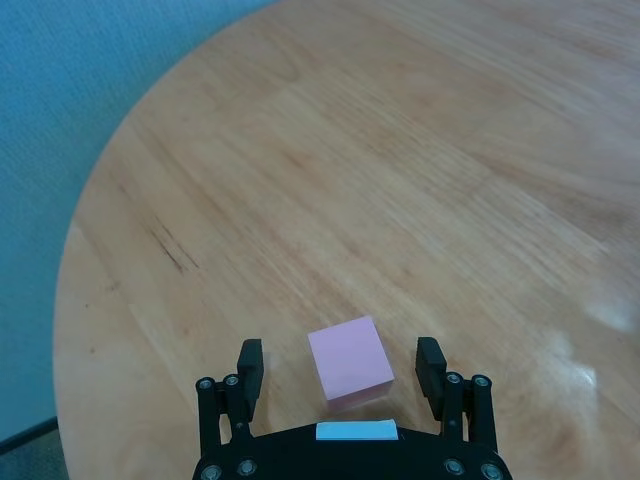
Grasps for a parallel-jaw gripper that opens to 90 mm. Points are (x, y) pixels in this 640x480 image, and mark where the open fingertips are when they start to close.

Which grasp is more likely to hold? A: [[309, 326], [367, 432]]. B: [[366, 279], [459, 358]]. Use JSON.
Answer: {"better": "A", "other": "misses"}

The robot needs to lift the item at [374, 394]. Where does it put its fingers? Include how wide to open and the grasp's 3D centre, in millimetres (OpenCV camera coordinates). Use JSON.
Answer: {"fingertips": [[296, 387], [400, 353]], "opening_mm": 52, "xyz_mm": [16, 59, 184]}

